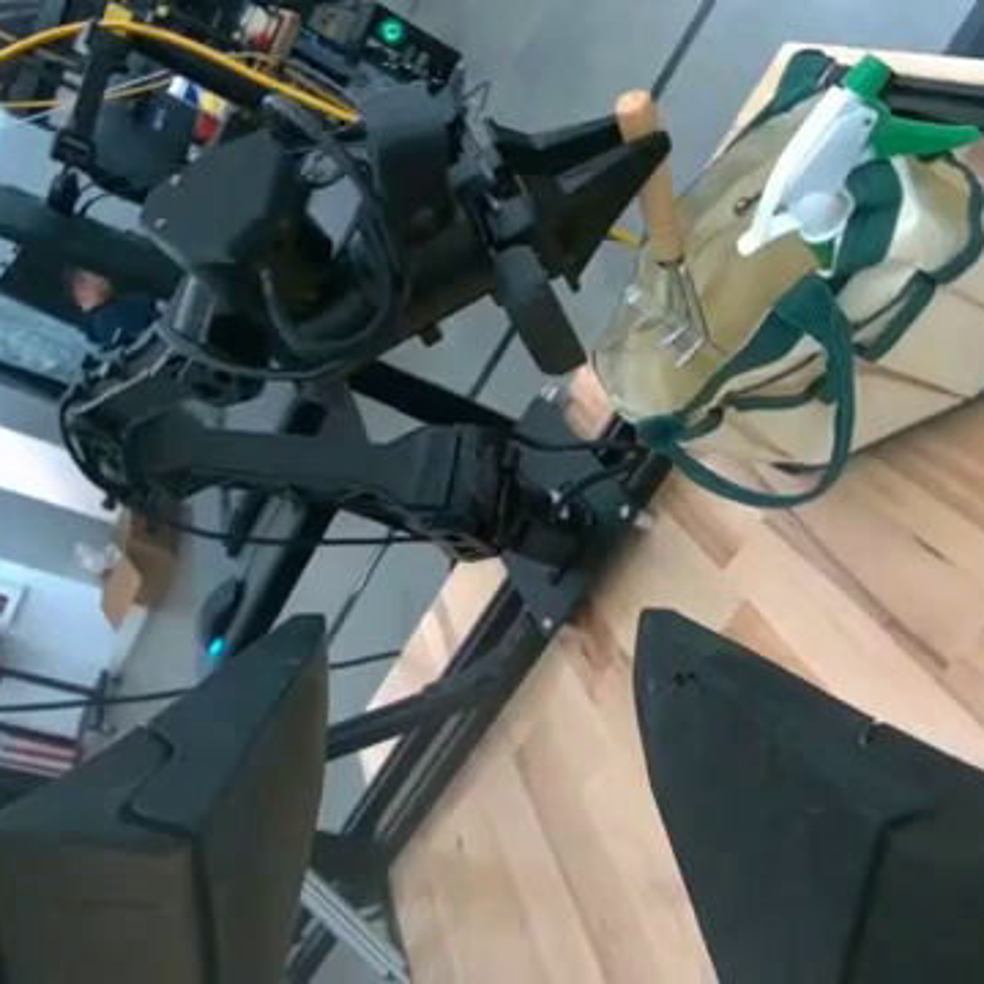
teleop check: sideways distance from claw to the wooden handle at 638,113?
Something like 9.8 cm to the right.
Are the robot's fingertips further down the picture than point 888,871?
No.
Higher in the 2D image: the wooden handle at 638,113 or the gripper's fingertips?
The wooden handle at 638,113 is higher in the 2D image.
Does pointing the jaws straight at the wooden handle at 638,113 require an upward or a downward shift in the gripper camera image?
In the picture, up.
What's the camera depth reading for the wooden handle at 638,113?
40.6 cm or so.
